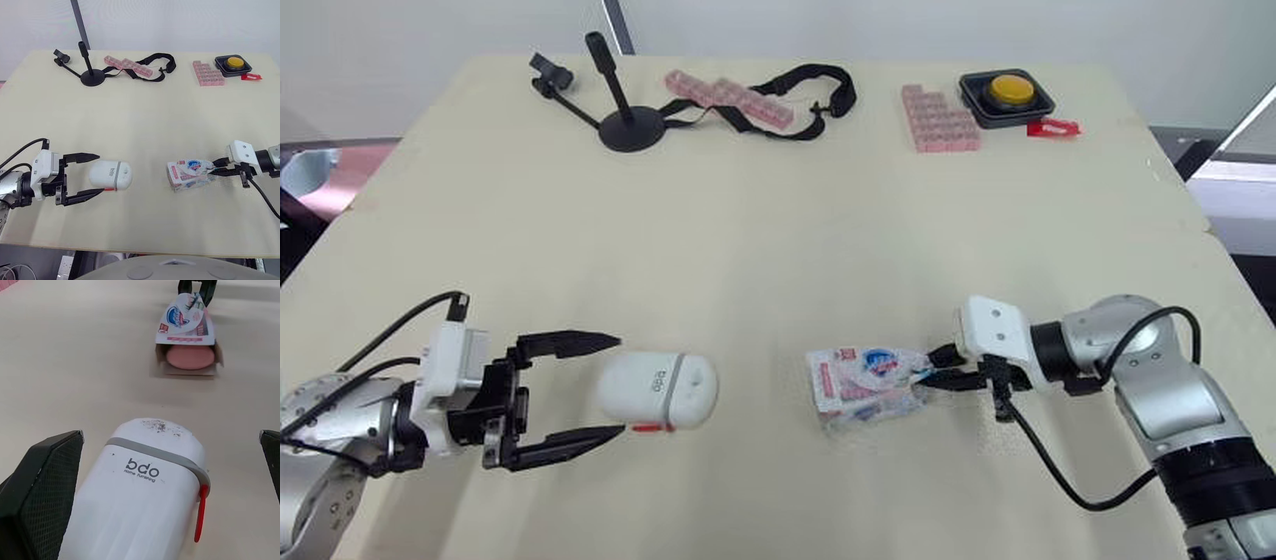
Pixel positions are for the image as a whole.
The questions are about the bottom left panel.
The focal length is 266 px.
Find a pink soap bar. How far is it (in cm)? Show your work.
Location: (189, 356)
Edge pixels: (166, 357), (214, 357)
Size in the image = 214 - 166 = 48 px
Physical size ≈ 4.8 cm
Depth = focal length · physical size / size in the image = 266 · 4.8 / 48 = 26.6 cm
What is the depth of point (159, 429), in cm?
16.8
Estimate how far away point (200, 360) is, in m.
0.266
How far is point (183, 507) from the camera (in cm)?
13.5
